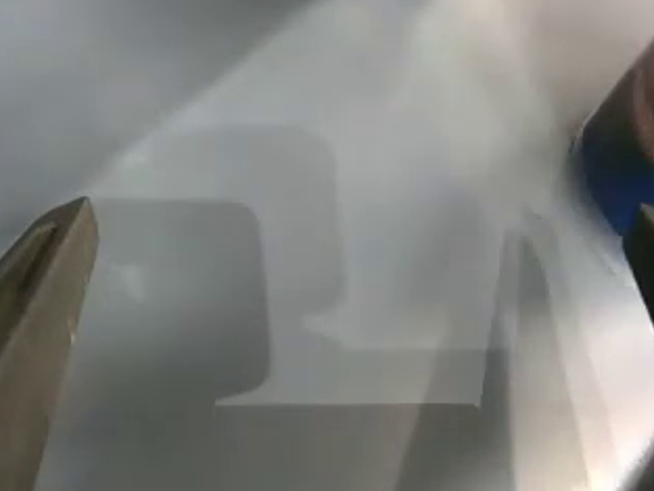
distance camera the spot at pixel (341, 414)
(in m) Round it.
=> 0.15m
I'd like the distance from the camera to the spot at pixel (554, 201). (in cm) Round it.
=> 17cm
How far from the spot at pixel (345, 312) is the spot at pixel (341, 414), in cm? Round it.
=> 2cm
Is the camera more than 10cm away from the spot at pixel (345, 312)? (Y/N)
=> Y
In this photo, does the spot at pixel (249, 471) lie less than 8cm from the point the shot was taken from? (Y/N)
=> N
